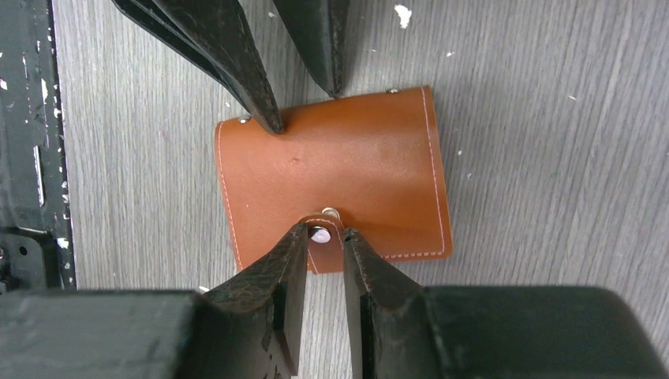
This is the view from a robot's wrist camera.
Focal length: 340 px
Operator: the depth at the spot at pixel [109, 155]? (in centimeters) Round it.
Robot: roughly 20 cm
Operator: For the spot at pixel [368, 286] and the spot at pixel [223, 215], whose distance to the camera is larger?
Robot: the spot at pixel [223, 215]
Operator: Give me the range from the camera to the spot at pixel [44, 245]. (in centimeters) Round it.
Robot: roughly 22 cm
Operator: Compute the depth of the spot at pixel [646, 215] in camera coordinates. (in centimeters) Round it.
Robot: roughly 15 cm
Operator: is the camera less than 40 cm away from the spot at pixel [175, 114]
Reply YES or NO.
Robot: YES
